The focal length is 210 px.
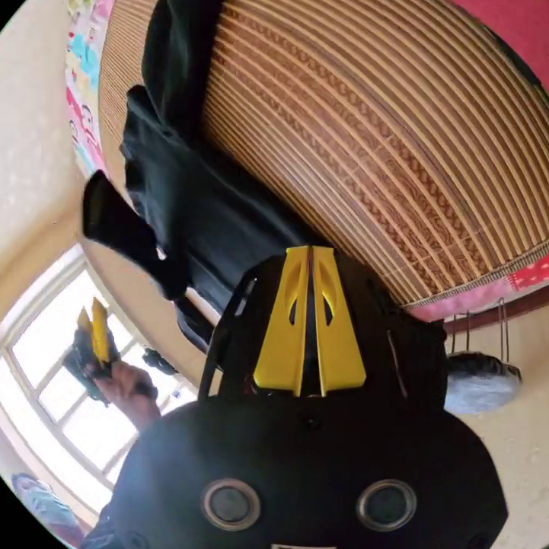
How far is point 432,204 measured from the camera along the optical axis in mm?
129

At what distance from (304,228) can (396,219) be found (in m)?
0.10

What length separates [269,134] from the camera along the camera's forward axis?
18.3 cm

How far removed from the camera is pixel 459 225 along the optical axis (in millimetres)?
124

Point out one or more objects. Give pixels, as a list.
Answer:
- window (49,378)

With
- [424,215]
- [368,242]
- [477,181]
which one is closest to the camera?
[477,181]

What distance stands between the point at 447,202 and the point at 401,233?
50mm

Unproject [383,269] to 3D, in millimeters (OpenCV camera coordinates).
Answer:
(113, -3, 202)

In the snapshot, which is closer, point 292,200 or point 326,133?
point 326,133

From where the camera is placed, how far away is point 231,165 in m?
0.24

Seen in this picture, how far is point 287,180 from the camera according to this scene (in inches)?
8.17

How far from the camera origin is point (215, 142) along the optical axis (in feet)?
0.79

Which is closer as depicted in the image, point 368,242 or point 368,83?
point 368,83

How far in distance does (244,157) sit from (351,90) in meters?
0.14

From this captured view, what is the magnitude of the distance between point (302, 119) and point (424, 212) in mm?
131

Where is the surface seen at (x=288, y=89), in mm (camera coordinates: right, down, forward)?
(6, -157, 139)

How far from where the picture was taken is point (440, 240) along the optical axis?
143 millimetres

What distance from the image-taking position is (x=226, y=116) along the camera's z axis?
20.0 cm
